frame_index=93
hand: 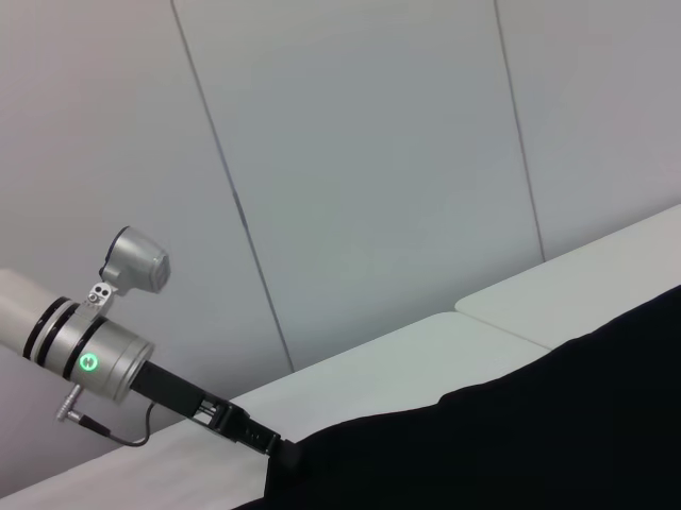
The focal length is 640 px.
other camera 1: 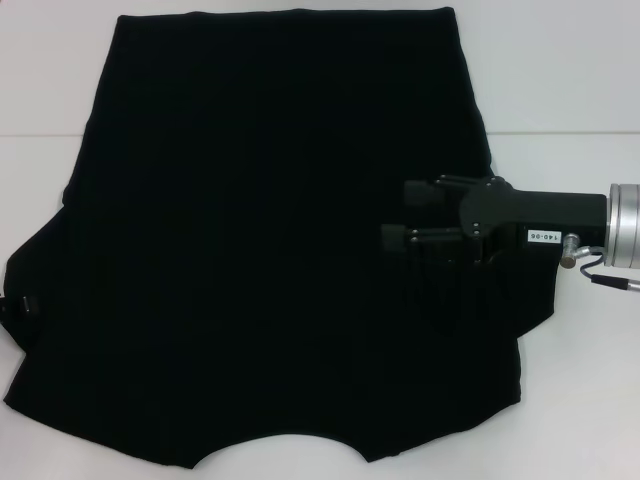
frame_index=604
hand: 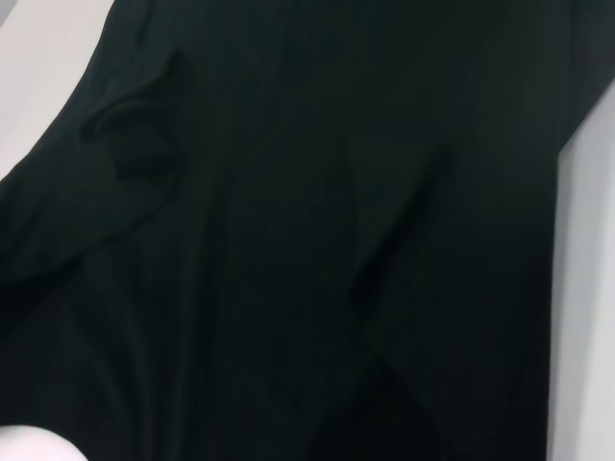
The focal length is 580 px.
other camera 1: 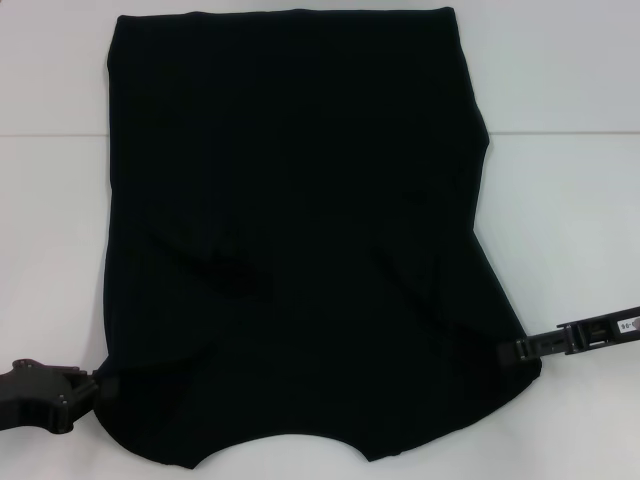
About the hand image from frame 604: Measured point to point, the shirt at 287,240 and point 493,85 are 125 mm apart.
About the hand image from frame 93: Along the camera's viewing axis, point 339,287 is 843 mm out.
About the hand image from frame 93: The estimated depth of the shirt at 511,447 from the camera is 514 mm.
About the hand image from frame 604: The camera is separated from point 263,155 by 340 mm.
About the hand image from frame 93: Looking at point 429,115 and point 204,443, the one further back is point 429,115.
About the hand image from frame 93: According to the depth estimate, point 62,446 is 756 mm from the camera.
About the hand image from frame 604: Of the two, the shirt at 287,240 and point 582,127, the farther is the shirt at 287,240.
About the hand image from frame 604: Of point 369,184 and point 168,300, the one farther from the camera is point 168,300.
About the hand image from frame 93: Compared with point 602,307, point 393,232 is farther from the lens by 135 mm.
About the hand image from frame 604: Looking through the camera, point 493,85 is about 274 mm away.
